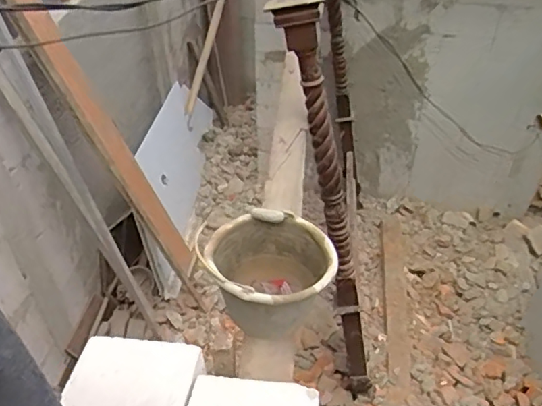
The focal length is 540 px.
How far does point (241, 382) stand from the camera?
0.844 meters

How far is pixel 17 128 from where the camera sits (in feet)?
7.896

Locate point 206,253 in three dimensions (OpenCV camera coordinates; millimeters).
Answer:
(-140, 114, 1169)

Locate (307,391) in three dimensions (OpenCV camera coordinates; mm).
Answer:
(57, 295, 814)

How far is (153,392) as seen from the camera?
825 millimetres

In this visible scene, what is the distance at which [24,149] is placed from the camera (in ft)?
7.987

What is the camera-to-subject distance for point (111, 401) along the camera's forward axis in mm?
807

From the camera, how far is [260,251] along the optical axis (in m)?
1.344

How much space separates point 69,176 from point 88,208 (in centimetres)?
18.1

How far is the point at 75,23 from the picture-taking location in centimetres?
257.8

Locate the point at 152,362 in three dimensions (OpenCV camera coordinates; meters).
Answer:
(-0.197, 0.267, 0.869)

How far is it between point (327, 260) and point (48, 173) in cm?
200.3

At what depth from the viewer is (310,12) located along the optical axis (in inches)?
65.02

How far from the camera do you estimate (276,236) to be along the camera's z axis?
1.311m
